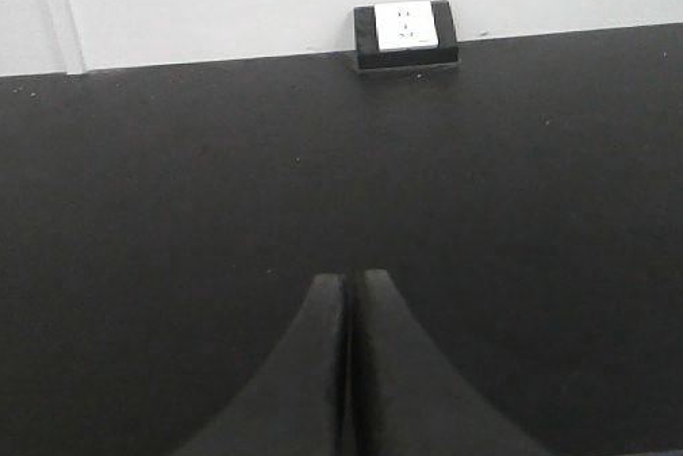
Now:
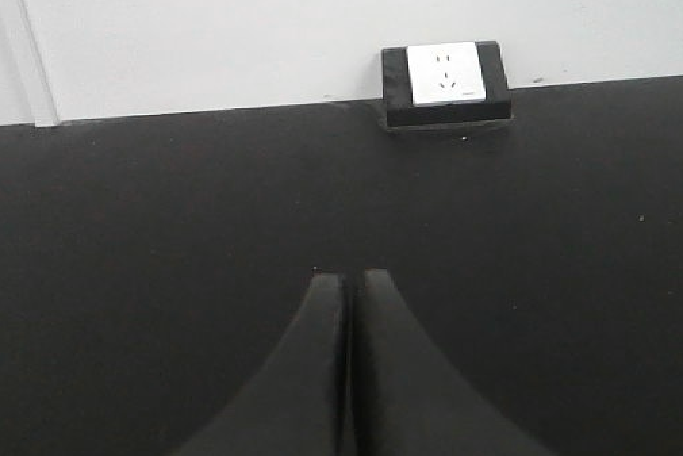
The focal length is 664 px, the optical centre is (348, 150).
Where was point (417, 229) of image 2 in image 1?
[377, 134]
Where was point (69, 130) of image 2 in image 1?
[96, 77]
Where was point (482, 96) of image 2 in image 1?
[434, 43]
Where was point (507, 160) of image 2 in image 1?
[452, 89]
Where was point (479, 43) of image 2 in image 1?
[433, 2]
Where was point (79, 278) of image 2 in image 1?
[118, 169]
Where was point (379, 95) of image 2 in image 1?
[352, 47]
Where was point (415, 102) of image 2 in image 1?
[381, 48]
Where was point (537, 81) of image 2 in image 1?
[483, 35]
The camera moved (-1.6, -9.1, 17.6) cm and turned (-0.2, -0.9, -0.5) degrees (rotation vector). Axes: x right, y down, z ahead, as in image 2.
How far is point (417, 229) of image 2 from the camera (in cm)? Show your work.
Match in image 1: (377, 134)
Lens distortion: small
Without the rotation = (377, 134) rotated by (0.2, 0.9, 0.5) degrees = (388, 132)
Disparity in y = 132 − 229 = -97 px
Pixels from centre = 132 − 150 = -18 px
Depth = (focal length × move down − pixels from centre × move ahead) ÷ disparity = (664 × (-9.1) − (-18) × 17.6) ÷ (-97) = (-6042.4 − (-316.8)) ÷ (-97) = -5725.6 ÷ (-97) = 59.0 cm
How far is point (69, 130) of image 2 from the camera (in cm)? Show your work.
Match in image 1: (96, 77)
Lens distortion: small
Without the rotation = (96, 77) rotated by (0.2, 0.9, 0.5) degrees = (108, 73)
Disparity in y = 73 − 130 = -57 px
Pixels from centre = 73 − 150 = -77 px
Depth = (focal length × move down − pixels from centre × move ahead) ÷ disparity = (664 × (-9.1) − (-77) × 17.6) ÷ (-57) = (-6042.4 − (-1355.2)) ÷ (-57) = -4687.2 ÷ (-57) = 82.2 cm
